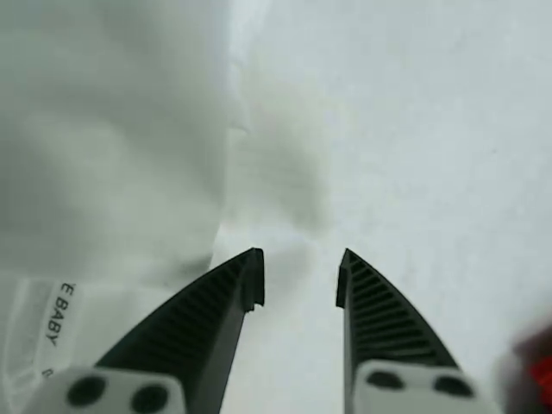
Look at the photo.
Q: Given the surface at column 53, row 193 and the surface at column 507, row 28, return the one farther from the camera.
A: the surface at column 53, row 193
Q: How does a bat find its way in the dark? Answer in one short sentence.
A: Many bats make high-pitched calls and listen for the echoes.
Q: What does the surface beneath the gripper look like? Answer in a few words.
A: A plain, whitish surface
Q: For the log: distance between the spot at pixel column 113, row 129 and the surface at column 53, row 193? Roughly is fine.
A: 3 cm
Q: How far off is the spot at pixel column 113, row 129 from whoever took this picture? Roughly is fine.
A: 13 cm
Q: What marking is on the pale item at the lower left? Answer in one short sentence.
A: It has dark printed lettering that includes the word "BABY".
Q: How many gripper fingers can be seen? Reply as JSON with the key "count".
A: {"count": 2}
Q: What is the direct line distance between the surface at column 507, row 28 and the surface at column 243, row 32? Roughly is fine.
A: 8 cm
